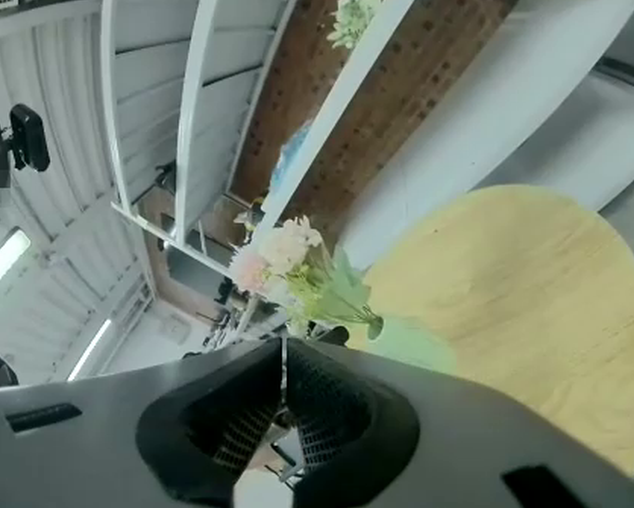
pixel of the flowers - (284,258)
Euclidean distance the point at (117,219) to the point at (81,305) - 1.52 m
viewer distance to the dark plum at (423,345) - Not in frame
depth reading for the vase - 0.25 m
